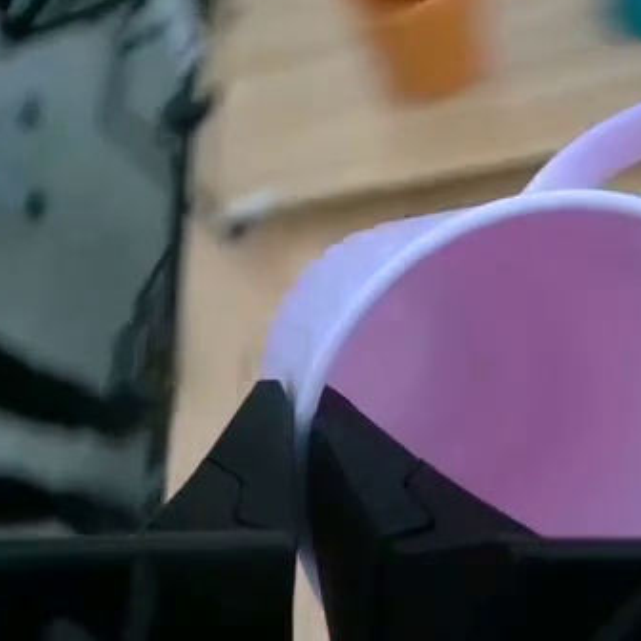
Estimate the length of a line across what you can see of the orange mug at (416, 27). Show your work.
Physical size ≈ 7.5 cm
Edge pixels: (365, 27), (481, 27)
Size in pixels = 481 - 365 = 116 px
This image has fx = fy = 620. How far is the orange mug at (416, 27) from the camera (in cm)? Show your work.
Distance from the camera = focal length * physical size / size in pixels = 620 * 7.5 / 116 = 40.1 cm
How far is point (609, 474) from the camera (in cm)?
13.0
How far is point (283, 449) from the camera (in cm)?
7.8
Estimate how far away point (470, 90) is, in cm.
43.7
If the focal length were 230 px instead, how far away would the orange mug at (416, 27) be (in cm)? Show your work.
Distance from the camera = focal length * physical size / size in pixels = 230 * 7.5 / 116 = 14.9 cm
